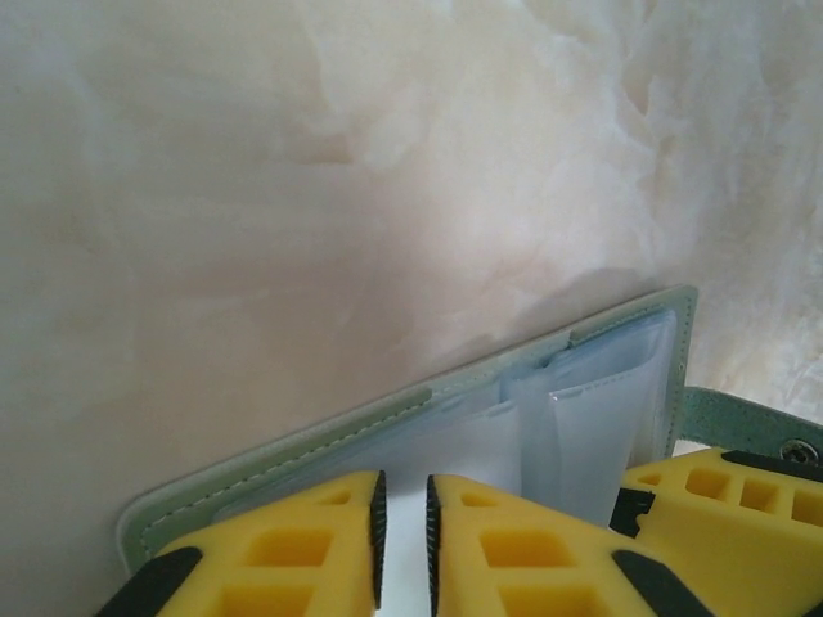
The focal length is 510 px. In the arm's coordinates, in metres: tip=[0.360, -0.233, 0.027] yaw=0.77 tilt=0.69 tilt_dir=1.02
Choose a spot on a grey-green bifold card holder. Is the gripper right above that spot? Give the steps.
Grey-green bifold card holder: at (544, 420)
Going straight down, the gripper lands at: (384, 479)
Offset right in the picture ≈ 0.045 m
Offset up in the picture ≈ -0.001 m
Picture right, in the arm's axes = (cos(yaw), sin(yaw)) = (cos(0.77), sin(0.77)) = (0.718, 0.696)
Picture up, in the arm's axes = (-sin(yaw), cos(yaw)) = (-0.696, 0.718)
Move = offset right * picture right + offset up * picture up = 0.045 * (0.718, 0.696) + (-0.001) * (-0.696, 0.718) = (0.033, 0.031) m
New position = tip + move = (0.360, -0.233) + (0.033, 0.031) = (0.393, -0.202) m
Length of the move = sqrt(0.033^2 + 0.031^2) = 0.045 m
Lined up (within 0.02 m)? 0.045 >= 0.02, so no
